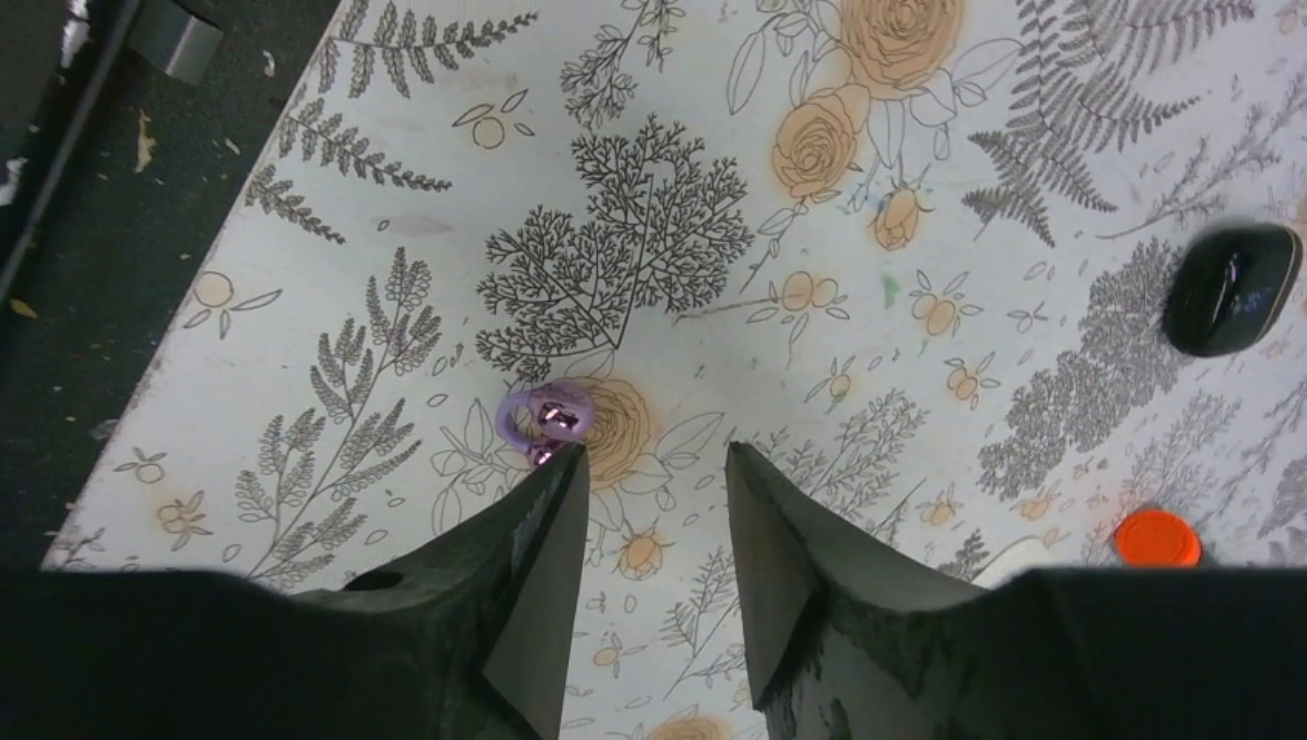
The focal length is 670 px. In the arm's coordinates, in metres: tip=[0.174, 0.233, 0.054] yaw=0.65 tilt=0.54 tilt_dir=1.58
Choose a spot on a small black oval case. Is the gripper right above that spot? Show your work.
Small black oval case: pixel (1241, 262)
Where the gripper would land: (596, 365)
Offset right in the picture ≈ 0.246 m
Offset up in the picture ≈ 0.011 m
Picture right, in the arm's axes = (cos(yaw), sin(yaw)) = (cos(0.65), sin(0.65)) = (0.796, 0.605)
Picture up, in the arm's axes = (-sin(yaw), cos(yaw)) = (-0.605, 0.796)
Move = offset right · picture right + offset up · picture up = 0.246 · (0.796, 0.605) + 0.011 · (-0.605, 0.796) = (0.189, 0.158) m
Goal = tip + move = (0.174, 0.233) + (0.189, 0.158) = (0.363, 0.391) m
Length of the move = √(0.189² + 0.158²) = 0.246 m
Lined up (within 0.02 m)? 0.246 ≥ 0.02, so no
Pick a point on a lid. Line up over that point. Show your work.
Lid: pixel (1155, 538)
Where the gripper would land: (596, 365)
Offset right in the picture ≈ 0.270 m
Offset up in the picture ≈ -0.130 m
Picture right, in the arm's axes = (cos(yaw), sin(yaw)) = (cos(0.65), sin(0.65)) = (0.796, 0.605)
Picture up, in the arm's axes = (-sin(yaw), cos(yaw)) = (-0.605, 0.796)
Move = offset right · picture right + offset up · picture up = 0.270 · (0.796, 0.605) + (-0.130) · (-0.605, 0.796) = (0.294, 0.060) m
Goal = tip + move = (0.174, 0.233) + (0.294, 0.060) = (0.468, 0.293) m
Length of the move = √(0.294² + 0.060²) = 0.300 m
Lined up to begin with (within 0.02 m)? 0.300 ≥ 0.02, so no
